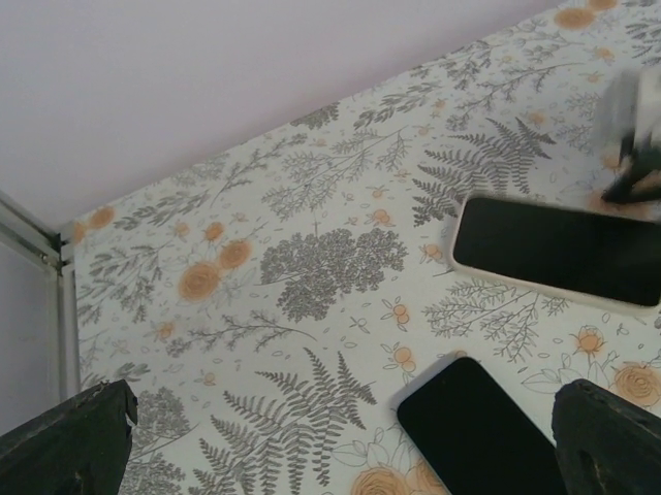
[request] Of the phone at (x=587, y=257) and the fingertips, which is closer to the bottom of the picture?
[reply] The fingertips.
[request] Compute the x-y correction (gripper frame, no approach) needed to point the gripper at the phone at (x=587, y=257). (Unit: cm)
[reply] 18.8 centimetres right, 7.8 centimetres down.
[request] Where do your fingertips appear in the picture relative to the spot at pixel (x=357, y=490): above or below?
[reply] Above.
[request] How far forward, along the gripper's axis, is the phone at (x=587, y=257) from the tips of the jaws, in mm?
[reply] Approximately 233 millimetres.
